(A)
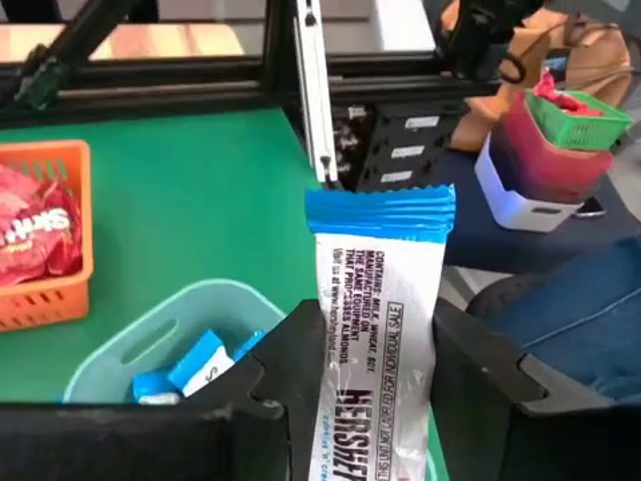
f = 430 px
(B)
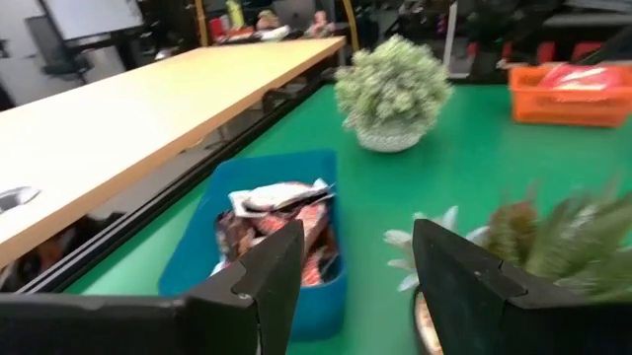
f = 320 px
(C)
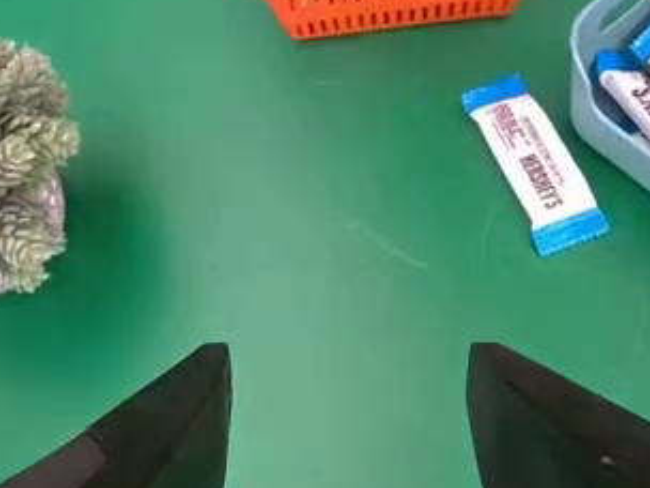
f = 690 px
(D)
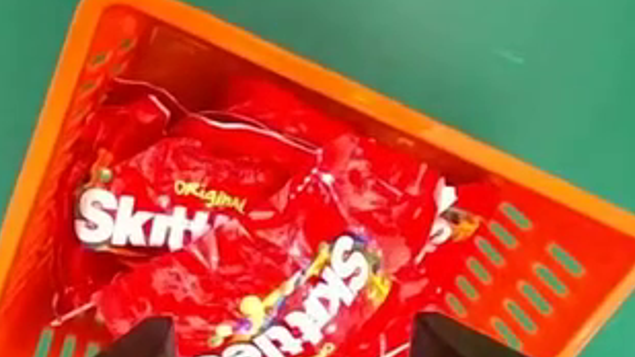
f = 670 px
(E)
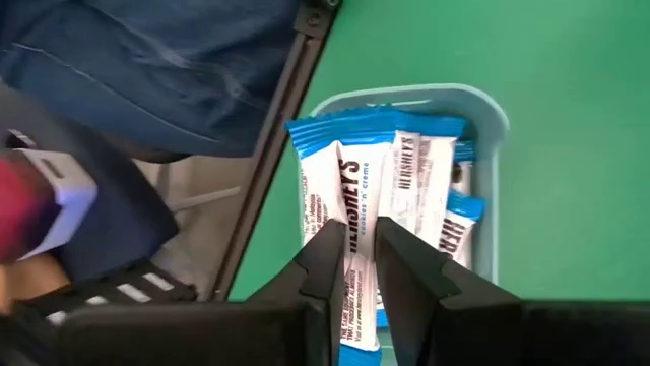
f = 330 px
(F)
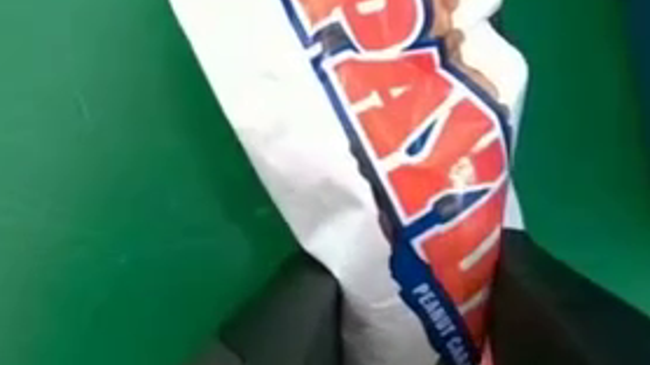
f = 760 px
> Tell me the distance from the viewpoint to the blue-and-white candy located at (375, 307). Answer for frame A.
Roughly 98 mm from the viewpoint.
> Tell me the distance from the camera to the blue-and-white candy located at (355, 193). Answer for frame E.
Approximately 103 mm.
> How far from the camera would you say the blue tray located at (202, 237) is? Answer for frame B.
Its depth is about 271 mm.
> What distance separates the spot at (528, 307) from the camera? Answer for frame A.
Roughly 471 mm.
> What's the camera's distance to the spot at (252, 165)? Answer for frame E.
256 mm or so.
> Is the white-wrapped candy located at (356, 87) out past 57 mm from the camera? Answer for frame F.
yes
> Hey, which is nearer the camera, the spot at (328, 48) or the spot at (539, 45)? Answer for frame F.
The spot at (328, 48) is the nearer one.
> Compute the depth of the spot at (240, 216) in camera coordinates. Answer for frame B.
It's 303 mm away.
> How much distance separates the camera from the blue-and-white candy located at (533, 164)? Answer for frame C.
It's roughly 345 mm from the lens.
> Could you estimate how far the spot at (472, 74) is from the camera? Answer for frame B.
Somewhere near 657 mm.
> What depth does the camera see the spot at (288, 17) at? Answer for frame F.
Looks like 94 mm.
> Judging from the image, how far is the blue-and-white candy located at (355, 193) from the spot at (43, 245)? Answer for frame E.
About 800 mm, straight-line.
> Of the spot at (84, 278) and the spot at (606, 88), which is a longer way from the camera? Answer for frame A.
The spot at (606, 88) is the more distant one.
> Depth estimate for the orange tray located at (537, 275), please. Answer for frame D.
Approximately 200 mm.
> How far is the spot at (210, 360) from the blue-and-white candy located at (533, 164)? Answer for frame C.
That's roughly 280 mm.
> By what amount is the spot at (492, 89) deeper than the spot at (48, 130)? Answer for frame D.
It's 78 mm deeper.
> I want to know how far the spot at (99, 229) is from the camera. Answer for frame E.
684 mm, roughly.
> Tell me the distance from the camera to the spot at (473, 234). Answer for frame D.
It's about 213 mm away.
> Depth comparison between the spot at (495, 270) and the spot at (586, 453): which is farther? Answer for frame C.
The spot at (495, 270), I'd say.
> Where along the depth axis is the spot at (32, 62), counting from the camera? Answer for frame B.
I'd estimate 3056 mm.
